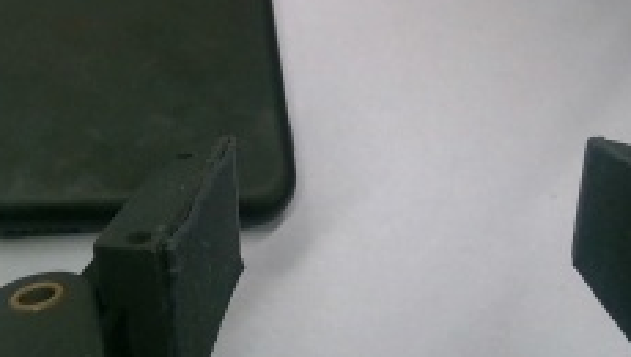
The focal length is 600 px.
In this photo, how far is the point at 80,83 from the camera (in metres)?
0.142

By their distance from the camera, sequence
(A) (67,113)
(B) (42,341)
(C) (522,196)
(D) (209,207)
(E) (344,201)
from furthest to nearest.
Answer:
(C) (522,196)
(E) (344,201)
(A) (67,113)
(D) (209,207)
(B) (42,341)

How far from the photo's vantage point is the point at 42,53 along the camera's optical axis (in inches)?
5.57

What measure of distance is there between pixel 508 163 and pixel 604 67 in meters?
0.072

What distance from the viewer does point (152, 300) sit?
71 millimetres

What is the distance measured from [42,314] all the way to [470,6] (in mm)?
185

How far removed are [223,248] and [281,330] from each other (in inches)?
2.24

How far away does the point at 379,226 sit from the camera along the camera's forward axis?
164 mm

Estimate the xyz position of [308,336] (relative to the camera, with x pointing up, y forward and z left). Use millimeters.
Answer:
(-38, 146, 1)

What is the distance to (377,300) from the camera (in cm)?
15.6

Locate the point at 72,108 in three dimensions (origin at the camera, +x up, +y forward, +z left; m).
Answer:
(0.016, 0.139, 0.055)

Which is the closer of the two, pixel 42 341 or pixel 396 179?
pixel 42 341

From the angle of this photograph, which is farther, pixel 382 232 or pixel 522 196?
pixel 522 196

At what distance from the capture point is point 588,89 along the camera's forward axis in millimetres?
216

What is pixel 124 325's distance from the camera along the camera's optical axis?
72mm

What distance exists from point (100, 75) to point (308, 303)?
7.5 cm

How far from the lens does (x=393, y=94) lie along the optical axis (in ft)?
0.603

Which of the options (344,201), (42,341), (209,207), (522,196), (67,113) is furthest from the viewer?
(522,196)

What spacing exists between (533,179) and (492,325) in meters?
0.052

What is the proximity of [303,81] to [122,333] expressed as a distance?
115 millimetres

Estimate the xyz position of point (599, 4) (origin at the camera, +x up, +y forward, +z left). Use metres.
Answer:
(0.072, 0.238, -0.117)

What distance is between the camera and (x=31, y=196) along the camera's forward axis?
5.08 inches

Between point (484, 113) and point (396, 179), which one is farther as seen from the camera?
point (484, 113)
